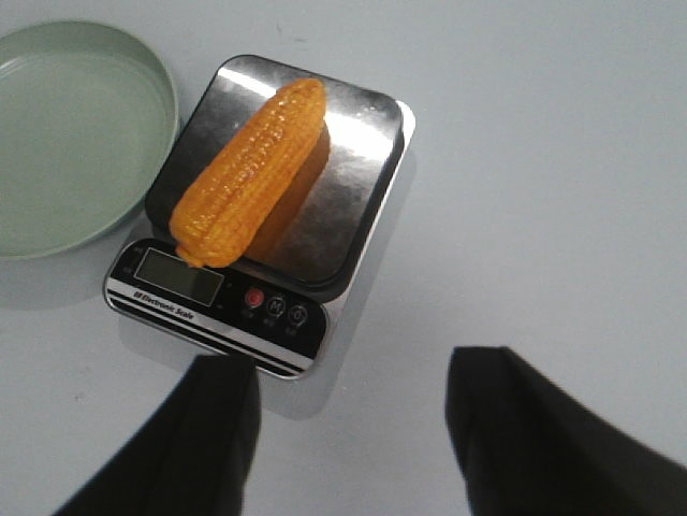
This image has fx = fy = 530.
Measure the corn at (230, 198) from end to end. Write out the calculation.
Actual size ≈ 13.5 cm
Endpoints: (187, 263), (311, 78)
Size in pixels = √((311 − 187)² + (263 − 78)²) = 223 px
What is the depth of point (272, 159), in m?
0.304
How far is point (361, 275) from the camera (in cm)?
35.0
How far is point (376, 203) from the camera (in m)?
0.336
